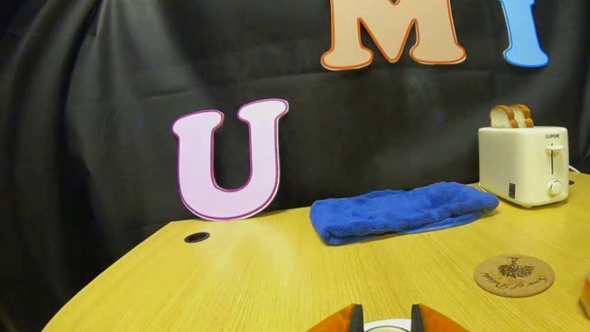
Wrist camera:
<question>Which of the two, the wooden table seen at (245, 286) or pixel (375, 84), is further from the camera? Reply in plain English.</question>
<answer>Seen from the camera, of the wooden table seen at (245, 286) and pixel (375, 84) the further one is pixel (375, 84).</answer>
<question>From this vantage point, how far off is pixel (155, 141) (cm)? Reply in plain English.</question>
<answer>Pixel (155, 141) lies at roughly 76.6 cm from the camera.</answer>
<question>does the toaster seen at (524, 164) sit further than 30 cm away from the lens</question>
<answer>yes</answer>
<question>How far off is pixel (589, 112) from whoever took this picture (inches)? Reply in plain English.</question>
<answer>Looking through the camera, pixel (589, 112) is about 21.8 in away.</answer>
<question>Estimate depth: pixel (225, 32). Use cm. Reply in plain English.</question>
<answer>The estimated depth of pixel (225, 32) from the camera is 70.3 cm.</answer>
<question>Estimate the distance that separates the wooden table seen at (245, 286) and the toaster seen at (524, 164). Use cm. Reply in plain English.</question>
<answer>A string stretched from the wooden table seen at (245, 286) to the toaster seen at (524, 164) would measure 53.6 cm.</answer>
